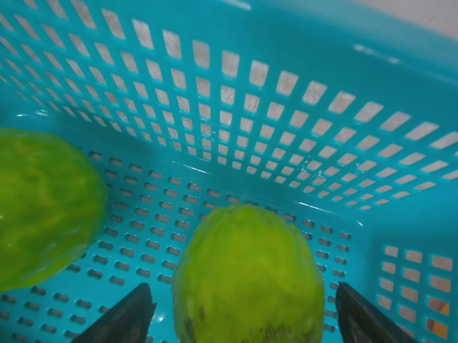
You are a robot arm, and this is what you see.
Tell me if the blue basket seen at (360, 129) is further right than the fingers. yes
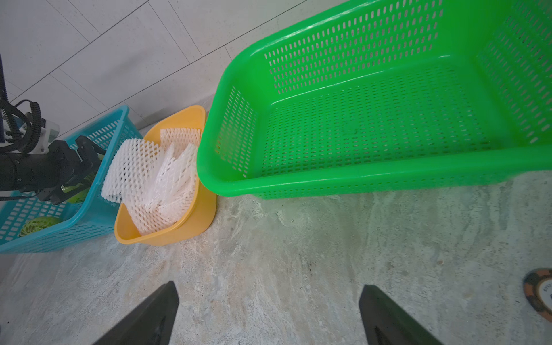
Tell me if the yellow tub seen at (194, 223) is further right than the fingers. no
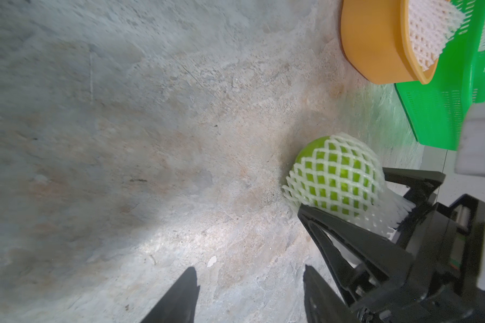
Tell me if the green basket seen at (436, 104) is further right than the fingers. yes
